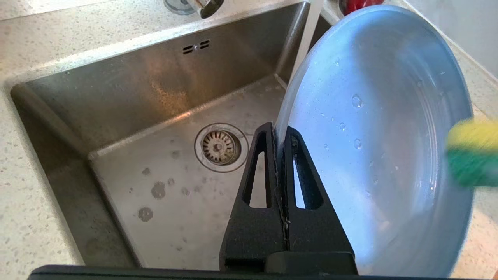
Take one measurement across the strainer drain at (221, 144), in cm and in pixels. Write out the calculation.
True span ~ 10.7 cm
Endpoints: (221, 123), (221, 172)
Span in the image = 172 - 123 = 49 px
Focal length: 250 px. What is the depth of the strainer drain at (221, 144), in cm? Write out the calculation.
Distance = focal length * true span / span in the image = 250 * 10.7 / 49 = 54.6 cm
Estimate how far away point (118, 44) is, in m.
0.309
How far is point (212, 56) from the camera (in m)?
0.431
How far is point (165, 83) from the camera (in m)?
0.416
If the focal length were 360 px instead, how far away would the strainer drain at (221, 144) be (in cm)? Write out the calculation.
Distance = focal length * true span / span in the image = 360 * 10.7 / 49 = 78.6 cm
